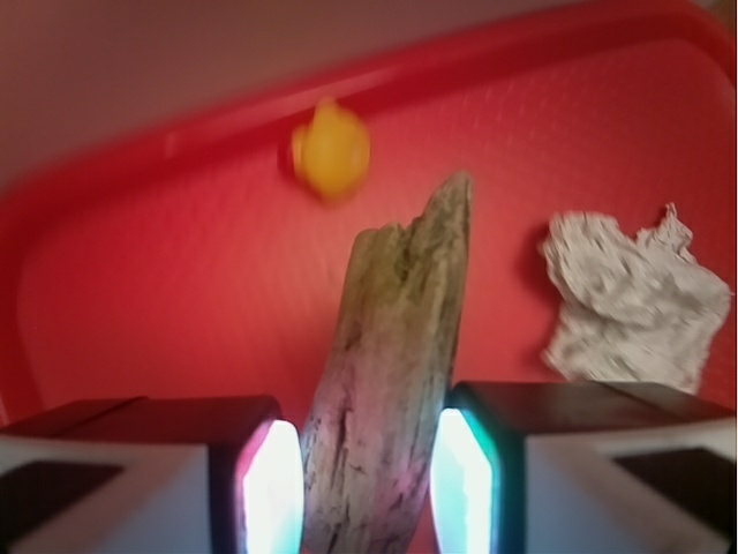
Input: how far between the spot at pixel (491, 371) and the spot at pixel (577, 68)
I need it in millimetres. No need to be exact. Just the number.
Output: 146
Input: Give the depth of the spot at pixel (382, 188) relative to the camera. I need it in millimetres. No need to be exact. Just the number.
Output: 159
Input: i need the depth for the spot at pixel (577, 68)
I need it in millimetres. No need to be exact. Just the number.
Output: 168
